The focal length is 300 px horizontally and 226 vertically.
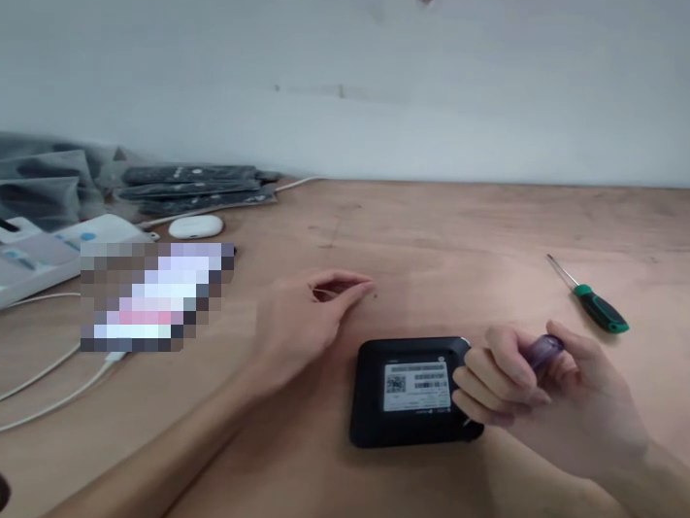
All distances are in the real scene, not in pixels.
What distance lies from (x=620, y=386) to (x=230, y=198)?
0.531m

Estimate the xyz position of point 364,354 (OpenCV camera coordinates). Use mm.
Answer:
(21, 121, 305)

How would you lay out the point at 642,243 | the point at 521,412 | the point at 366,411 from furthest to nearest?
the point at 642,243 → the point at 366,411 → the point at 521,412

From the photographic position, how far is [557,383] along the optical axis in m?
0.182

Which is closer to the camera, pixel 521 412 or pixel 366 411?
pixel 521 412

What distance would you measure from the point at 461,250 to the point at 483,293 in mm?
88

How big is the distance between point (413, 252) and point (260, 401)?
257 mm

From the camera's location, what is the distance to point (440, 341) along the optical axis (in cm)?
29.8

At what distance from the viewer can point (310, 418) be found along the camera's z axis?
29.4cm

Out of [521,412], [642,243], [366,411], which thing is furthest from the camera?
[642,243]

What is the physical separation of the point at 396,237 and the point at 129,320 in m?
0.321

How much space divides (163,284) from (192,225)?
0.365ft

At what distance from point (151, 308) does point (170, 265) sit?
0.065 meters

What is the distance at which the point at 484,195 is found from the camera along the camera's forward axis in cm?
48.2

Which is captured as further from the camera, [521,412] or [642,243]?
[642,243]

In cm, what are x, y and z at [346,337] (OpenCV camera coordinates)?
(0.6, 11.0, 34.2)

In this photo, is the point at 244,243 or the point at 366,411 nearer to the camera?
the point at 366,411

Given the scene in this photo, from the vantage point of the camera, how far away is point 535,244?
15.10 inches

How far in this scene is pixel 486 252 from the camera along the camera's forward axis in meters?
0.384

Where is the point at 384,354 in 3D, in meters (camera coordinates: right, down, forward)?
(0.040, 0.122, 0.299)

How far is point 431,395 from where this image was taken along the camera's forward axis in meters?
0.261

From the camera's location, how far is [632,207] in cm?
41.4

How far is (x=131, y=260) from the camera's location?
0.426m
